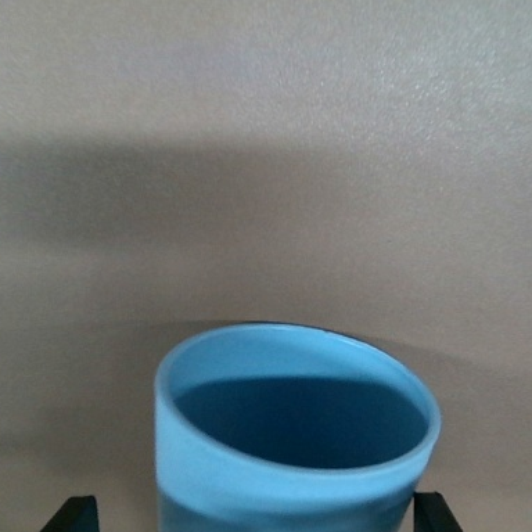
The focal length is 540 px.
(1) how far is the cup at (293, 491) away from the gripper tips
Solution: approximately 1.7 in
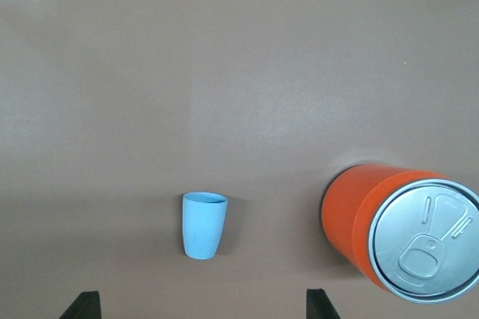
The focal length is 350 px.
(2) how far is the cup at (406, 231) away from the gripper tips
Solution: approximately 14.6 in
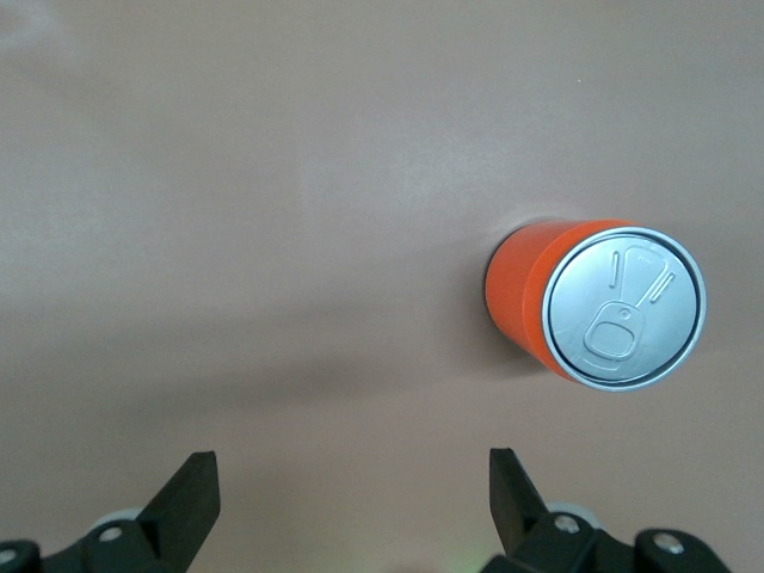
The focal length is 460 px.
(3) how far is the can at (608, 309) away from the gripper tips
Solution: approximately 14.5 in
